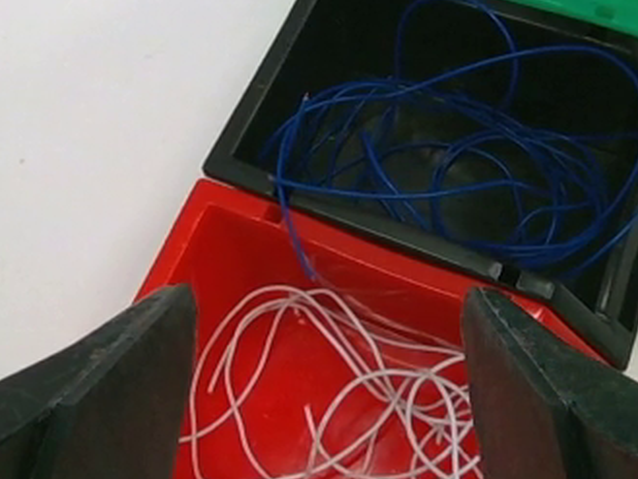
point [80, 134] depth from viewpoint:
402 mm
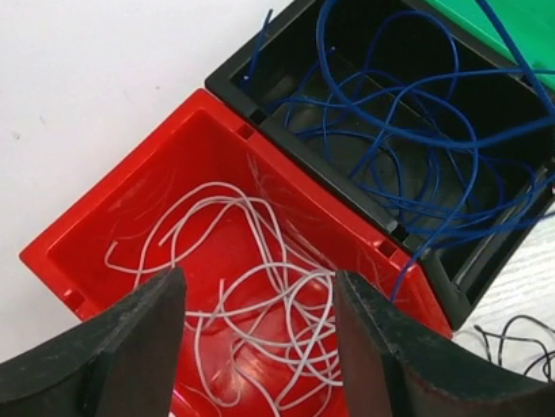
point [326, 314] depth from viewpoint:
302 mm
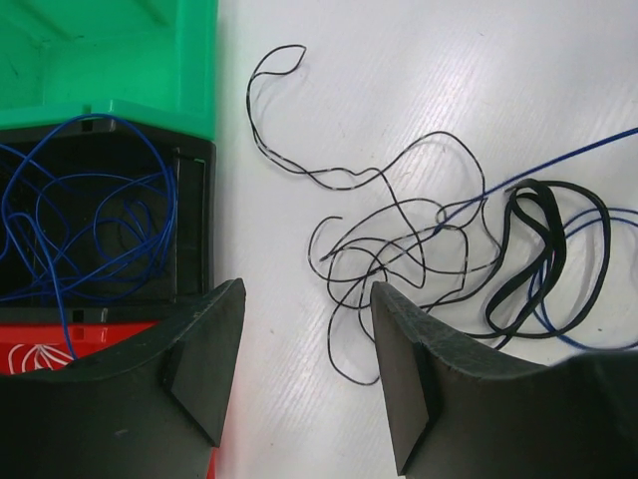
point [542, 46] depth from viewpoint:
263 mm
